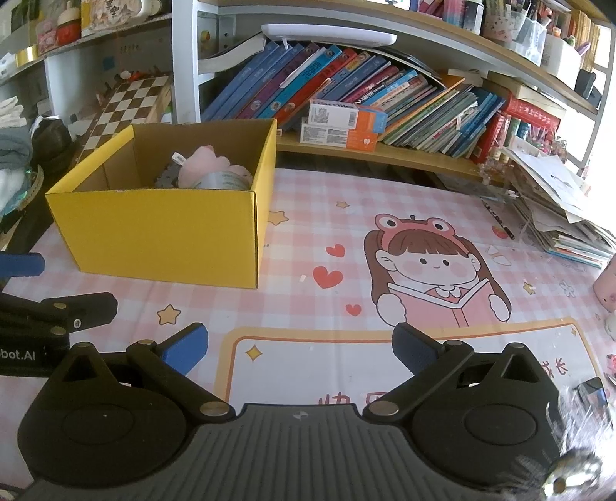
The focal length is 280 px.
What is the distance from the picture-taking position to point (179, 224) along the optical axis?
0.793 ft

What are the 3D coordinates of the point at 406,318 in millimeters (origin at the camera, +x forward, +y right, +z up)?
(286, 116, -66)

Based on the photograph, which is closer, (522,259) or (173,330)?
(173,330)

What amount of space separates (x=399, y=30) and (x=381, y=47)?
0.057 metres

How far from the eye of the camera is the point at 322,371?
0.239 meters

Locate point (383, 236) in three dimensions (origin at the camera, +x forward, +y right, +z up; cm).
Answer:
(38.7, 11.9, 2.7)

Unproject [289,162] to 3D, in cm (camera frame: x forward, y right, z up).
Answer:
(57.2, -1.8, 19.5)

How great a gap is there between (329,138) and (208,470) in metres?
0.536

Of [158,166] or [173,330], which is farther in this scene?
[158,166]

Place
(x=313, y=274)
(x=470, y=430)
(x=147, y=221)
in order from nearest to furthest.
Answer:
(x=470, y=430) → (x=147, y=221) → (x=313, y=274)

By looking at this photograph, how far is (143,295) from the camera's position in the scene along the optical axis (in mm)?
280

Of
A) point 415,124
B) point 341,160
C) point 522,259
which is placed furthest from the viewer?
point 341,160

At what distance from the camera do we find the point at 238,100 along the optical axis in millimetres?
506

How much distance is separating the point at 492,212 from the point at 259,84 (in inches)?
20.78

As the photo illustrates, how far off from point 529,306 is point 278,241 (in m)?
0.368

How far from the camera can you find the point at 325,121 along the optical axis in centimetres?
47.8

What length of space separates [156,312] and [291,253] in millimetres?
171

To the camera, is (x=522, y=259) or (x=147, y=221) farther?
(x=522, y=259)

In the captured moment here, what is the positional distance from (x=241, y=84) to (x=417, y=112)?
354mm

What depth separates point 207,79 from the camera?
0.456 m

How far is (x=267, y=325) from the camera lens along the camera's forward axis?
0.886 ft

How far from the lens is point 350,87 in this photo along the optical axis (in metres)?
0.483

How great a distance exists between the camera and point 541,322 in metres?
0.284
